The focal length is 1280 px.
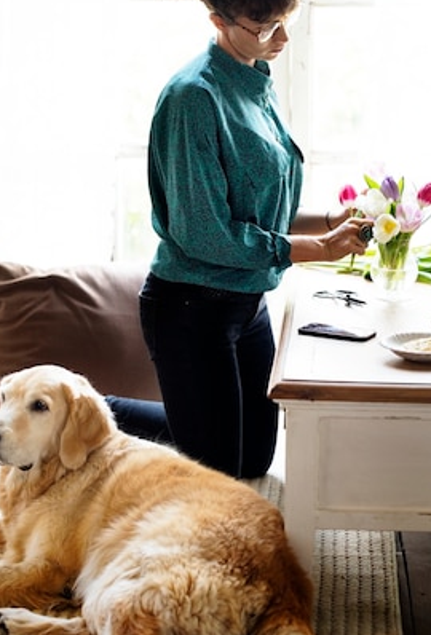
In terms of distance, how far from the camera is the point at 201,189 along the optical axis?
2.72 metres

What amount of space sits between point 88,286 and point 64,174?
13.3 inches

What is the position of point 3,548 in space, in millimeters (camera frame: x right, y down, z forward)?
(-467, 510, 2834)

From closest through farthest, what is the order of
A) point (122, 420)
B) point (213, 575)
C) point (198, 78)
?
point (213, 575)
point (198, 78)
point (122, 420)

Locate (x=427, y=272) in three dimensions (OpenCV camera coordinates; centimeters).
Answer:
(53, -11, 319)

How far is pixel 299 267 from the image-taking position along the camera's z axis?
3331mm

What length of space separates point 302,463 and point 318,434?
6cm

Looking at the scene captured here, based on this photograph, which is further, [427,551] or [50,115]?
[50,115]

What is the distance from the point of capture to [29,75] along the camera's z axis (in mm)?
3603

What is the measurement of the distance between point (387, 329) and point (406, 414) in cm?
38

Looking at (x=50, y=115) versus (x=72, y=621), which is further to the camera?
(x=50, y=115)

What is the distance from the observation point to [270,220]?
115 inches

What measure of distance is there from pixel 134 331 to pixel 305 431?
51.3 inches

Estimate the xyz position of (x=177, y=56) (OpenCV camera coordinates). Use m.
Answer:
(-0.11, -0.76, 3.71)

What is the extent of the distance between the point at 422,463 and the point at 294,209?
97 cm

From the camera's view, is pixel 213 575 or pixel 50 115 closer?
pixel 213 575

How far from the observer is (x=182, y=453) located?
2933mm

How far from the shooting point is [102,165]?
144 inches

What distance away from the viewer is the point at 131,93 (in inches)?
148

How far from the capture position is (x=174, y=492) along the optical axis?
2.54m

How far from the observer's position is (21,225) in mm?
3704

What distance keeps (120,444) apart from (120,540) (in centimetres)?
32

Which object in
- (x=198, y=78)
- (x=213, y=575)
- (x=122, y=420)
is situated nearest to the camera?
(x=213, y=575)
